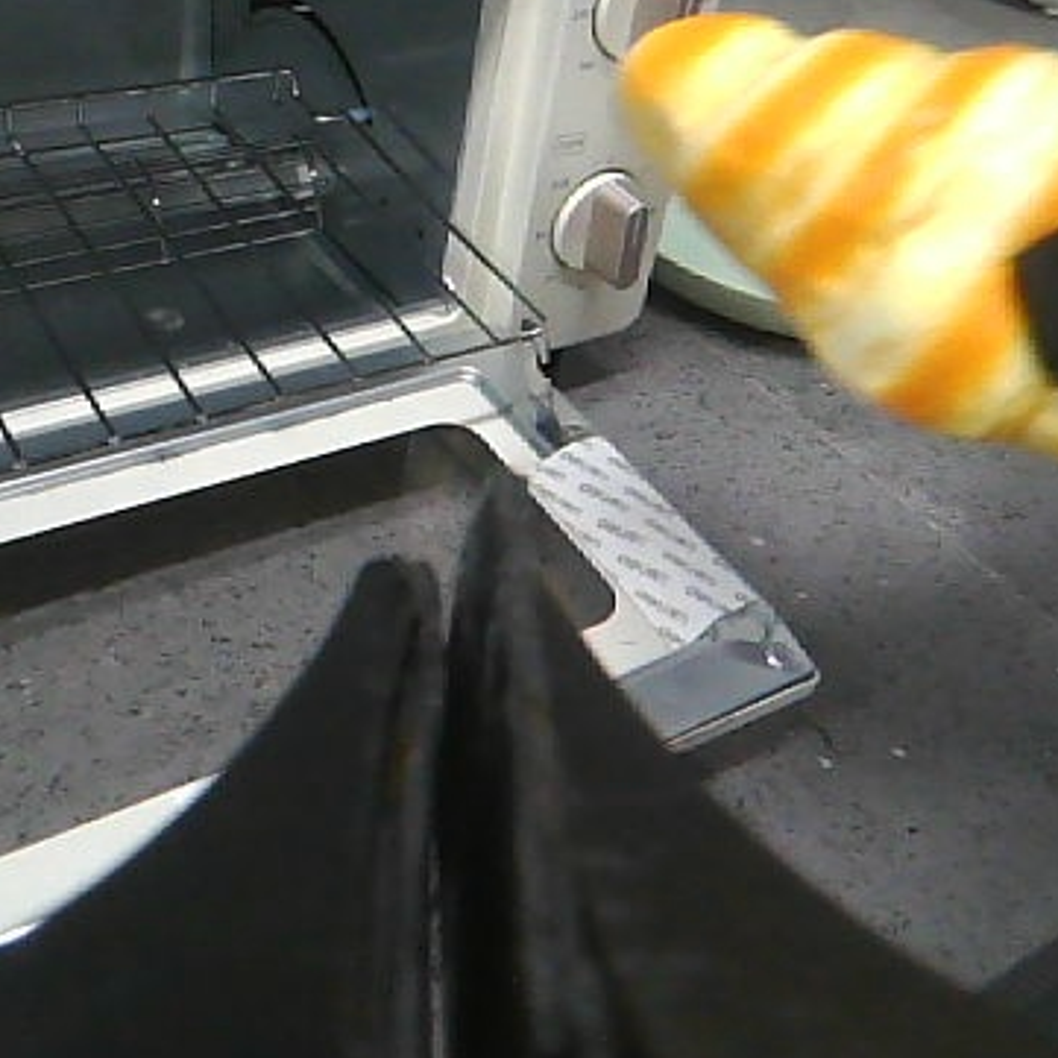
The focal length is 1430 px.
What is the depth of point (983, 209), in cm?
26.1
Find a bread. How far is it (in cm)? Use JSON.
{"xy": [880, 171], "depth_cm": 26.8}
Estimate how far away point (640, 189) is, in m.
0.47
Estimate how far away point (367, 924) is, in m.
0.07
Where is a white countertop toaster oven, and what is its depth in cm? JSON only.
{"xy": [71, 112], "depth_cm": 56.5}
